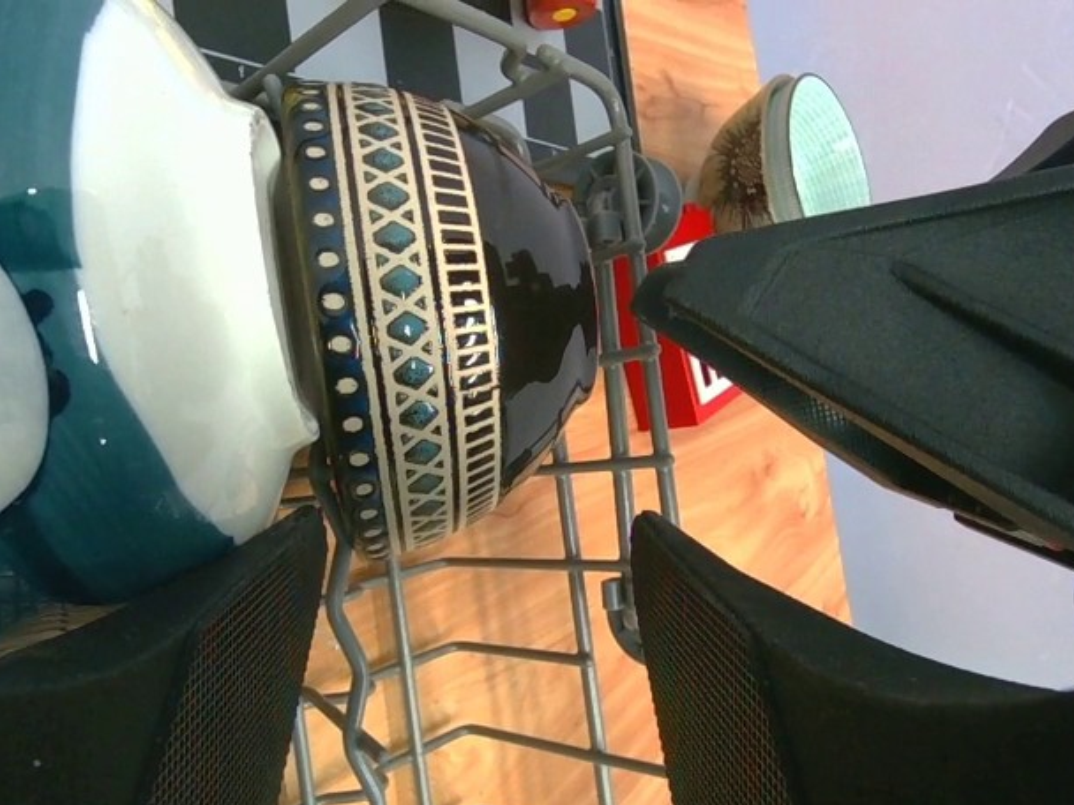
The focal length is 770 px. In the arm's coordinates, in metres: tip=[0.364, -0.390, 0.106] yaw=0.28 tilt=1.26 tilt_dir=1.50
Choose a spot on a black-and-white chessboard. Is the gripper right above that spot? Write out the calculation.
Black-and-white chessboard: pixel (405, 52)
Going straight down, the gripper lands at: (426, 530)
Error right in the image: about 0.029 m, ignoring height (the point only appears left of the landing spot because of the viewpoint)
Error up in the image: about 0.162 m
Image right, in the arm's axes = (cos(yaw), sin(yaw)) = (cos(0.28), sin(0.28)) = (0.961, 0.276)
Image up, in the arm's axes = (-sin(yaw), cos(yaw)) = (-0.276, 0.961)
Move = error right * image right + error up * image up = 0.029 * (0.961, 0.276) + 0.162 * (-0.276, 0.961) = (-0.017, 0.164) m
Target = tip + move = (0.364, -0.390) + (-0.017, 0.164) = (0.347, -0.226) m
Length of the move = sqrt((-0.017)^2 + 0.164^2) = 0.165 m
Lined up (within 0.02 m)? 0.165 >= 0.02, so no
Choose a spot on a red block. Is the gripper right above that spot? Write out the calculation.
Red block: pixel (700, 392)
Going straight down, the gripper lands at: (426, 530)
Error right in the image: about 0.212 m
Error up in the image: about 0.085 m
Image right, in the arm's axes = (cos(yaw), sin(yaw)) = (cos(0.28), sin(0.28)) = (0.961, 0.276)
Image up, in the arm's axes = (-sin(yaw), cos(yaw)) = (-0.276, 0.961)
Move = error right * image right + error up * image up = 0.212 * (0.961, 0.276) + 0.085 * (-0.276, 0.961) = (0.180, 0.140) m
Target = tip + move = (0.364, -0.390) + (0.180, 0.140) = (0.544, -0.250) m
Length of the move = sqrt(0.180^2 + 0.140^2) = 0.228 m
Lined up (within 0.02 m)? 0.228 >= 0.02, so no
